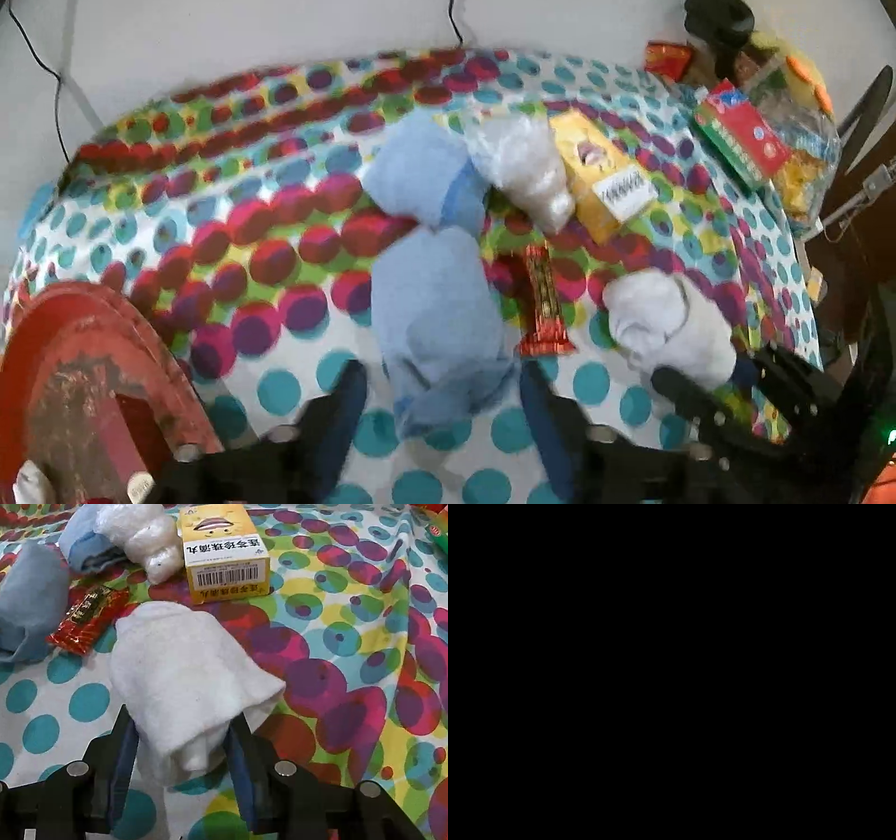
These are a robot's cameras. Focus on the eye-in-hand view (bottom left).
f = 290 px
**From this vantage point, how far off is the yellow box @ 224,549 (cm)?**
I'd estimate 17.0 cm.

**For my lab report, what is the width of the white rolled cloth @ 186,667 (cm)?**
Probably around 5.7 cm.

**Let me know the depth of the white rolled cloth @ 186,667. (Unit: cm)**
10.8 cm, roughly.

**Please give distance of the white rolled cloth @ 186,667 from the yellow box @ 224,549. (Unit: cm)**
About 9.4 cm, straight-line.

